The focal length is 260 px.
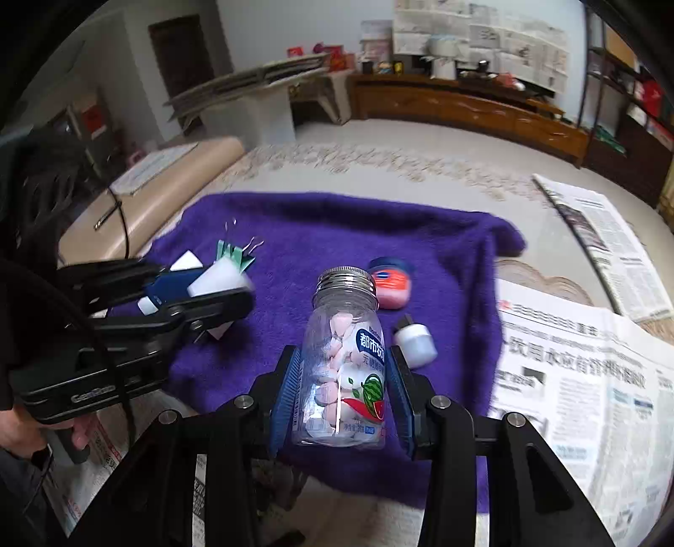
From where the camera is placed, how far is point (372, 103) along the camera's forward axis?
5.139 ft

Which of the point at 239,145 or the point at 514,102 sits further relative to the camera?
the point at 514,102

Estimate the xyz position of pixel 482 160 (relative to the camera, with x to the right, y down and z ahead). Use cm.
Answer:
(78.3, -71.1, 117.2)

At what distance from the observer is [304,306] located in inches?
8.02

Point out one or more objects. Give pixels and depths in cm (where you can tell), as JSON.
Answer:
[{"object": "clear bottle", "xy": [346, 362]}, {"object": "small white cap", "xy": [415, 339], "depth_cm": 15.3}]

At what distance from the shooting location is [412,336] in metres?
0.154

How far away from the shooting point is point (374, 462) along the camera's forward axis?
127mm

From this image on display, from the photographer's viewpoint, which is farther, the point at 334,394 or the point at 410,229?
the point at 410,229

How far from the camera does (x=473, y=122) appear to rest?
53.57 inches

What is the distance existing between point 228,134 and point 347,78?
0.980 meters

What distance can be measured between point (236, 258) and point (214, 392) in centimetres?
12.3

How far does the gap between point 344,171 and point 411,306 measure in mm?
242

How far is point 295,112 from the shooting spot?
71.12 inches

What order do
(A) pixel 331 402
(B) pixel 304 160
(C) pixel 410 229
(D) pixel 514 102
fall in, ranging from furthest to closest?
(D) pixel 514 102
(B) pixel 304 160
(C) pixel 410 229
(A) pixel 331 402

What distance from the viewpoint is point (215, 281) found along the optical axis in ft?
0.456

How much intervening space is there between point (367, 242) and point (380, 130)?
1652mm

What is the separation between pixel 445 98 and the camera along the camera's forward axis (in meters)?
1.319

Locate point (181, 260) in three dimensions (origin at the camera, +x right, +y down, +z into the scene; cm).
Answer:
(-15.2, -2.6, 21.2)
